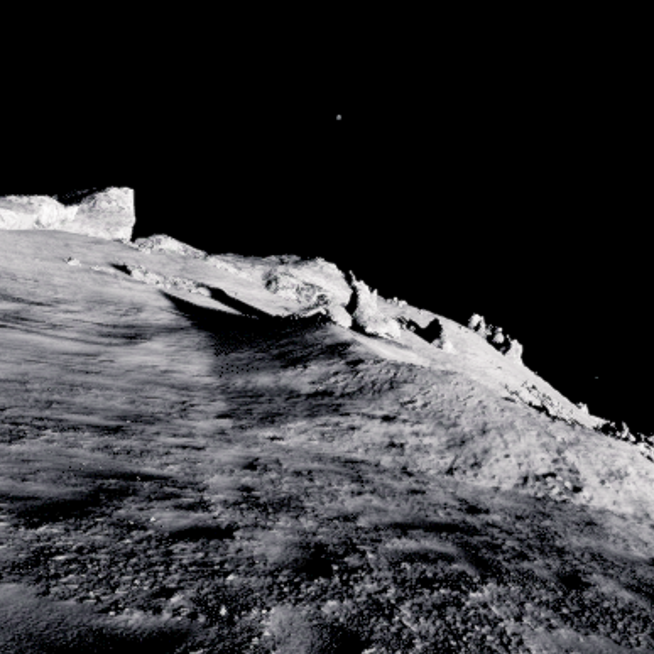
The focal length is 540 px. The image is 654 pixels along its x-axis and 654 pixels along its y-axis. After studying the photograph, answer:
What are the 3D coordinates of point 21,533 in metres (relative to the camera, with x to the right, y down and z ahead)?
(-2.09, 1.43, 3.68)

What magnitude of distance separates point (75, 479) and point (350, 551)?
2.88m

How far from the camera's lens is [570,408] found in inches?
2627

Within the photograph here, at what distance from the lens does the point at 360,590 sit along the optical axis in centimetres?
389

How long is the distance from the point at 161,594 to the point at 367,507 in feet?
15.4

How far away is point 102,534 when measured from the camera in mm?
3992

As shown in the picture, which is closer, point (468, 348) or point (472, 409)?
point (472, 409)

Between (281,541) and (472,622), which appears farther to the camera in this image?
(281,541)

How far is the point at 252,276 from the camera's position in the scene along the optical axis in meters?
51.1

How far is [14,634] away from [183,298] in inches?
1386

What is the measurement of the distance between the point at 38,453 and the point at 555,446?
15.6 metres

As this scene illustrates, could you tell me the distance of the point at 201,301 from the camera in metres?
37.4

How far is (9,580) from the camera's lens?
293 cm

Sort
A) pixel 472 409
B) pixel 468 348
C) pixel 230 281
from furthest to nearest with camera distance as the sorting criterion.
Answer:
pixel 468 348 → pixel 230 281 → pixel 472 409

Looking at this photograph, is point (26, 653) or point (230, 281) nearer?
point (26, 653)

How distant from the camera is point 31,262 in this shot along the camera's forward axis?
3227cm

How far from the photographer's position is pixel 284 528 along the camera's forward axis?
5.33 meters

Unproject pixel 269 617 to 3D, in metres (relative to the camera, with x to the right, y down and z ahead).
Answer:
(-0.35, 1.77, 3.08)

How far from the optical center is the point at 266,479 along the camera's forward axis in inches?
303

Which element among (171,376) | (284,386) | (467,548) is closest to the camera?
(467,548)

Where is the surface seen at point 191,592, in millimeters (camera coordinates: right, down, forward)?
(-845, 1673, 3240)

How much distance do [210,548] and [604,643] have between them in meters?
3.21

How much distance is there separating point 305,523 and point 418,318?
59.8 metres
